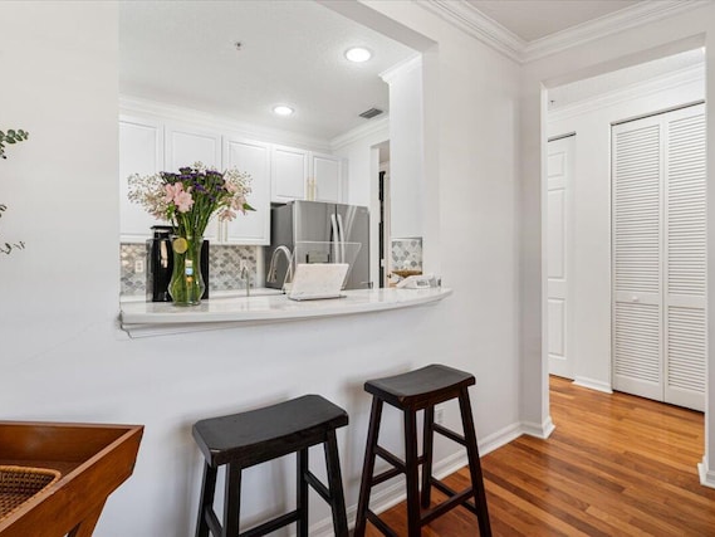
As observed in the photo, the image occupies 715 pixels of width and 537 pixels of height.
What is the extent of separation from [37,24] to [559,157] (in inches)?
156

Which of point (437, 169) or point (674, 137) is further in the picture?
point (674, 137)

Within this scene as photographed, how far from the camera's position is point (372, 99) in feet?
11.0

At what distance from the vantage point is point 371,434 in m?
1.65

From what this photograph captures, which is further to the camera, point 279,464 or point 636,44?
point 636,44

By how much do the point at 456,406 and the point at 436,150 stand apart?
4.83ft

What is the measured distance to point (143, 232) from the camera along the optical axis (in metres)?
3.28

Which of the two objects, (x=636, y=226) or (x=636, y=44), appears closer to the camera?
(x=636, y=44)

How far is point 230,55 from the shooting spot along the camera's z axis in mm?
2635

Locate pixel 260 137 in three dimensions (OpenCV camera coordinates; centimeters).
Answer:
(-99, -134, 404)

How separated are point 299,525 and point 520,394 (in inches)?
75.4

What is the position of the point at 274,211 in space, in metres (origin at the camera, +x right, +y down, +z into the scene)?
(-0.84, -0.57, 4.00)

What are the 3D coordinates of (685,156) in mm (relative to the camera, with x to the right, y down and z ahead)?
(2571, -877, 3105)

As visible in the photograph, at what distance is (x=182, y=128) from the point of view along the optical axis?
3444 millimetres

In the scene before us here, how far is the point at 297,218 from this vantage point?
3659 millimetres

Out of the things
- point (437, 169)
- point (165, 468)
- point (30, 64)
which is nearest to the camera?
point (30, 64)

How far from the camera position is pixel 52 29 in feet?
3.63

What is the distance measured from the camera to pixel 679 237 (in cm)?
313

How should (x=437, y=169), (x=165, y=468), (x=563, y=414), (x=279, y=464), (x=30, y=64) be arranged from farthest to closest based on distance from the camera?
1. (x=563, y=414)
2. (x=437, y=169)
3. (x=279, y=464)
4. (x=165, y=468)
5. (x=30, y=64)

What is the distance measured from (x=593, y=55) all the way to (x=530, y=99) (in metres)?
0.41

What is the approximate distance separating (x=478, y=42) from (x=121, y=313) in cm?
243

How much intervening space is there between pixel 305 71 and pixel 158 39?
945 mm

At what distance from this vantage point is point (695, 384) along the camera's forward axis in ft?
10.0
